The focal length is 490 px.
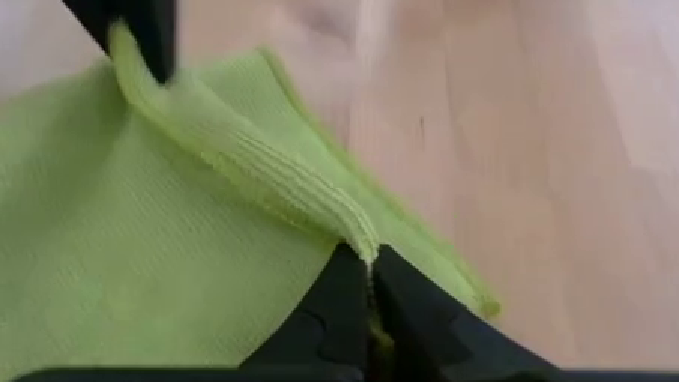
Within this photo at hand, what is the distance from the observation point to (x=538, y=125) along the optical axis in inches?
10.03

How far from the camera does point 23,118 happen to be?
0.558 feet

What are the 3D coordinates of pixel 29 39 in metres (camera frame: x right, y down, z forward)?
(-0.132, -0.064, 0.198)

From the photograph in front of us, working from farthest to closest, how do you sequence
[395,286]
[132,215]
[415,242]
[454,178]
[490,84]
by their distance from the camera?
[490,84]
[454,178]
[415,242]
[132,215]
[395,286]

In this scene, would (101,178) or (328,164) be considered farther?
(328,164)

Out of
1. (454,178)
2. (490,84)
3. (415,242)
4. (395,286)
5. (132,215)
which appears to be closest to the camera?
(395,286)

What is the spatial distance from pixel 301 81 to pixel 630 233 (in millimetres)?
169

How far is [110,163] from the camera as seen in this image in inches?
6.62

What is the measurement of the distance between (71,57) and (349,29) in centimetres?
13.4

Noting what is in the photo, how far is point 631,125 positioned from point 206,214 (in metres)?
0.238

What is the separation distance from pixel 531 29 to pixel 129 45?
24.2 cm

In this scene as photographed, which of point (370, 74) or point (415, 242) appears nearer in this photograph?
point (415, 242)

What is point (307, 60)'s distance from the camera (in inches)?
9.25

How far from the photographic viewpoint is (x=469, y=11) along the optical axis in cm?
29.1

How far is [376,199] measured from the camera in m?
0.197

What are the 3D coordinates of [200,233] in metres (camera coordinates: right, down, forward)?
(-0.047, 0.014, 0.161)

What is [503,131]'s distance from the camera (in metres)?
0.246

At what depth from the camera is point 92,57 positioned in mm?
202

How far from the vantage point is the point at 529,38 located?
29.2cm

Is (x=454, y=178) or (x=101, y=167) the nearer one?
(x=101, y=167)

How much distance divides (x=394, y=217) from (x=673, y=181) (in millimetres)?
165

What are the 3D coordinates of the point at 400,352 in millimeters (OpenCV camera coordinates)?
(9, 23, 71)

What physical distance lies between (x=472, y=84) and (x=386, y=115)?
0.189ft
